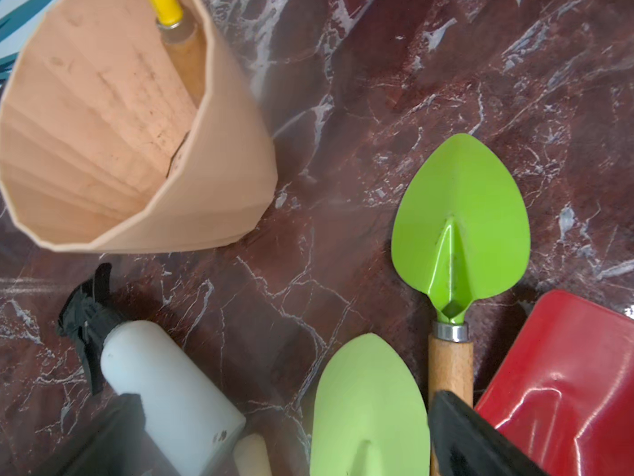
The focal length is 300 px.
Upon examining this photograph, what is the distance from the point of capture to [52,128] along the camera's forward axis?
16.9cm

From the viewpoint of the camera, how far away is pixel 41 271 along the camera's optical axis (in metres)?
0.29

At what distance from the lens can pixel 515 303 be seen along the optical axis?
0.640 ft

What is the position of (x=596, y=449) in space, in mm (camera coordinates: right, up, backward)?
(142, -102, -173)

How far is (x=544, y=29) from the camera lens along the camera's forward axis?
0.21 m

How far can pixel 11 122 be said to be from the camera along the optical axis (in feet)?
0.49

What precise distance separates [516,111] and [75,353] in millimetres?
402

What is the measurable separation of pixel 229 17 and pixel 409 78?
0.18 m

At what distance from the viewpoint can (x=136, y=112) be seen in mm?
213

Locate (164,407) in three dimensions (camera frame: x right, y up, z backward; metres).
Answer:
(-0.100, -0.103, -0.188)

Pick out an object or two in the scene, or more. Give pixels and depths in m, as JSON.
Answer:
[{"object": "paler lime trowel", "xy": [369, 412], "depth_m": 0.199}]

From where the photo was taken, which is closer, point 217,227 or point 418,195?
point 217,227

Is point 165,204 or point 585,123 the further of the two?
point 585,123

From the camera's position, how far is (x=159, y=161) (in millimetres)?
246

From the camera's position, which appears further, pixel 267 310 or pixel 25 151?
pixel 267 310

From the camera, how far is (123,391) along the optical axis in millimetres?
195

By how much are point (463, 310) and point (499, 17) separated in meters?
0.19

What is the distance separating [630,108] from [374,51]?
0.16m
